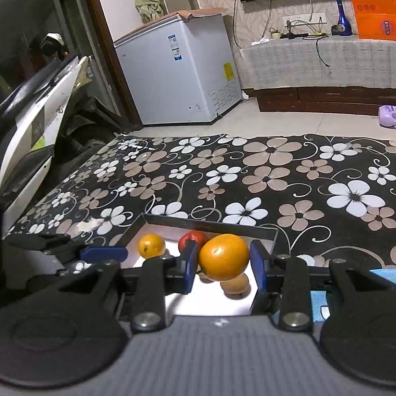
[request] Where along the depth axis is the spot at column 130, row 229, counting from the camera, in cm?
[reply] Approx. 30.5 cm
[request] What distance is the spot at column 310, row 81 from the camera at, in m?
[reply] Approx. 1.421 m
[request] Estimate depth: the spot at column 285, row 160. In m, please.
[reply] Approx. 0.390 m
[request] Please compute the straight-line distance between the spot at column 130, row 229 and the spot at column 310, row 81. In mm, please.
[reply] Approx. 1590 mm
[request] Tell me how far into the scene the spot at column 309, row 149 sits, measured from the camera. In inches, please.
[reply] Approx. 15.5 in
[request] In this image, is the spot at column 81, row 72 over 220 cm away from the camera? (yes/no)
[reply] No
